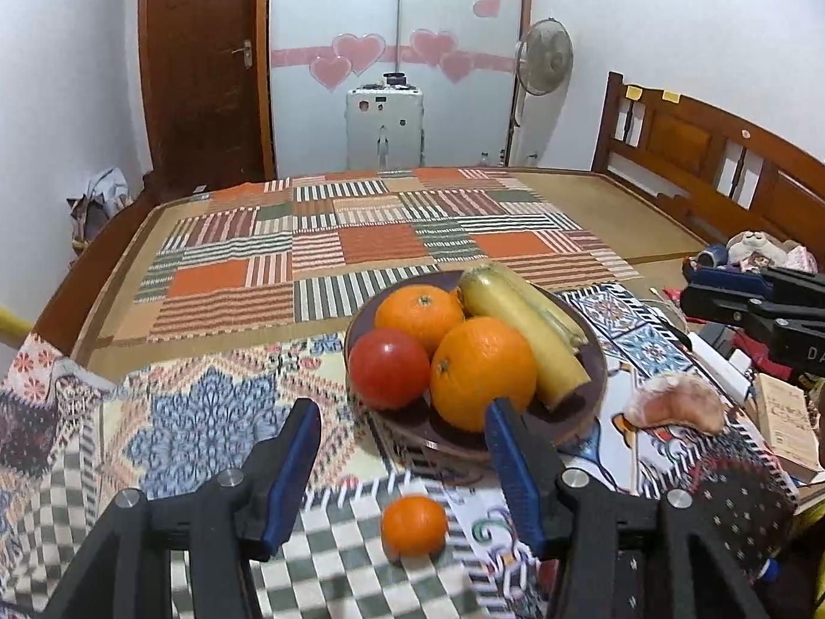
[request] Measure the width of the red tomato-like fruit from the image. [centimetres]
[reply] I'd estimate 4.7 cm.
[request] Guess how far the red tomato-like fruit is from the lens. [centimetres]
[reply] Roughly 20.4 cm from the viewpoint.
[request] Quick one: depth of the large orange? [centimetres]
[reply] Roughly 18.9 cm from the viewpoint.
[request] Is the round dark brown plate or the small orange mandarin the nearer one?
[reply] The small orange mandarin is nearer the lens.
